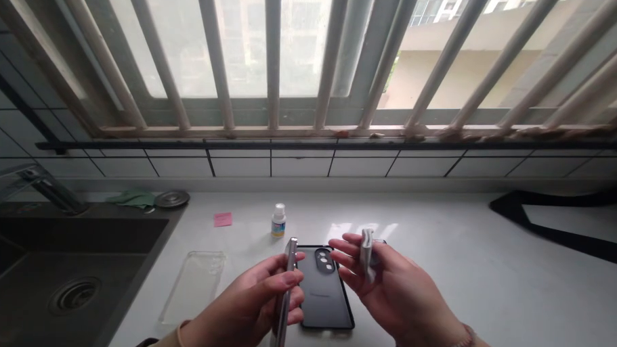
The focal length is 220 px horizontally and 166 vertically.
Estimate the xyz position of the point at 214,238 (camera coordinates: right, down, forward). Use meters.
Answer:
(-0.195, 0.182, 0.413)

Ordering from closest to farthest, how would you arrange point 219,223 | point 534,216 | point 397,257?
point 397,257
point 219,223
point 534,216

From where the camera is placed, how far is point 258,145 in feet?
1.62

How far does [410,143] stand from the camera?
546mm

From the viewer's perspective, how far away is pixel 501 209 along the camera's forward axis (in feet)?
1.97

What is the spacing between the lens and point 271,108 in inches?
18.13

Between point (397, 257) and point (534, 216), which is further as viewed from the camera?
point (534, 216)

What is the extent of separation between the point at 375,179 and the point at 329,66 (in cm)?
36.2

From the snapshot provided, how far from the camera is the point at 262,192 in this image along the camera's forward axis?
0.57 metres

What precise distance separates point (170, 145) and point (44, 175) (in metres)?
0.26

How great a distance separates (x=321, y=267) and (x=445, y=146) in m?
0.45

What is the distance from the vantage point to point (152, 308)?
0.896 ft

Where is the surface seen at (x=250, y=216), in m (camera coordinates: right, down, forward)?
(-0.137, 0.137, 0.488)

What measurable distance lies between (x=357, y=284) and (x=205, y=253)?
27.6 cm

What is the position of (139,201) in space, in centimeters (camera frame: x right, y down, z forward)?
(-42.1, 9.3, 47.0)

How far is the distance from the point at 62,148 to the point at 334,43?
25.41 inches

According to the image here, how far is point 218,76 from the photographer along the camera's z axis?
400 millimetres

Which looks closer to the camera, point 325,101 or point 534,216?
point 325,101

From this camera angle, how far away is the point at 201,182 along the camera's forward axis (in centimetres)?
57.6

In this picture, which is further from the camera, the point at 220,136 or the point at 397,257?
the point at 220,136

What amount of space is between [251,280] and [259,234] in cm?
21.0

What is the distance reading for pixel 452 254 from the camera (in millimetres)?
483

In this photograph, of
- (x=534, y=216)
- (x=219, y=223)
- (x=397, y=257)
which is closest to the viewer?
(x=397, y=257)
